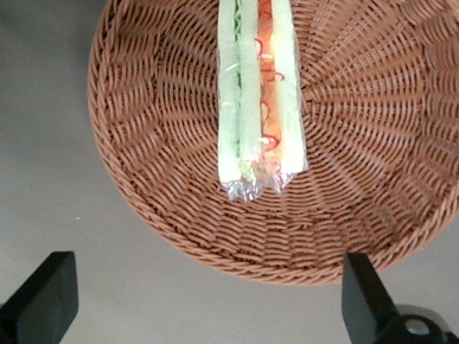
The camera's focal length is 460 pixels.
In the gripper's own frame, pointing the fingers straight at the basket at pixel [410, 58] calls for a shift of 13.5 cm right and 6.1 cm up.
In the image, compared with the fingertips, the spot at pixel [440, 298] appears lower.
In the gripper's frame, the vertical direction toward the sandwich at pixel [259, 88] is up.
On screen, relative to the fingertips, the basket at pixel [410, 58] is higher.
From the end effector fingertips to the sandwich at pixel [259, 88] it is 13.8 cm.
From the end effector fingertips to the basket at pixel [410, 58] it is 24.3 cm.
